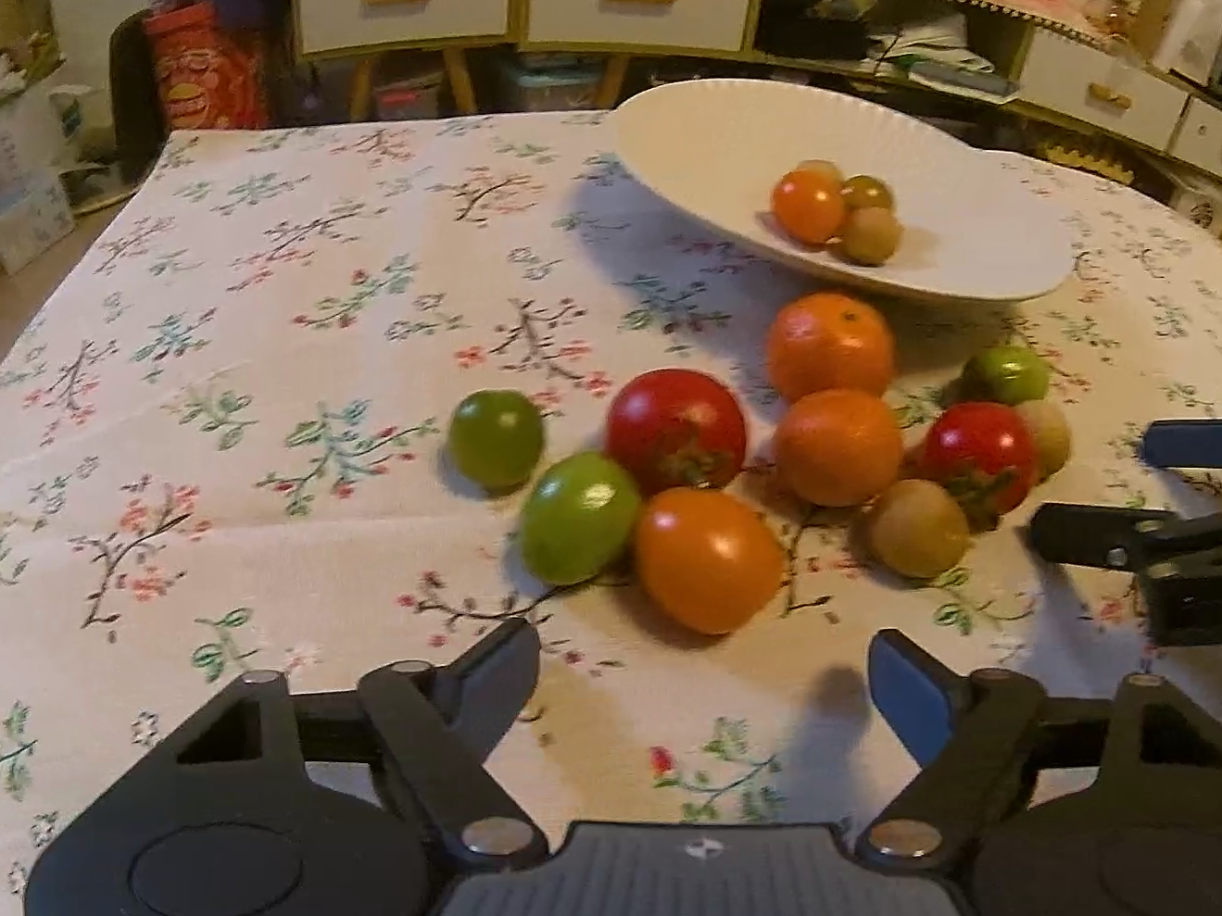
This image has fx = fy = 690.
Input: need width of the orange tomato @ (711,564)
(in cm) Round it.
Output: 4 cm
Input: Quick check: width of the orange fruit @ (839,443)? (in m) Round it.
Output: 0.04 m
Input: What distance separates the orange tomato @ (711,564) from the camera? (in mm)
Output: 157 mm
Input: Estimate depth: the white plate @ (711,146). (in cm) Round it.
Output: 31 cm
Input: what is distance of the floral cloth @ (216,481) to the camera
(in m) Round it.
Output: 0.17 m
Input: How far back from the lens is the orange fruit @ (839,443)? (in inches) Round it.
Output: 7 in
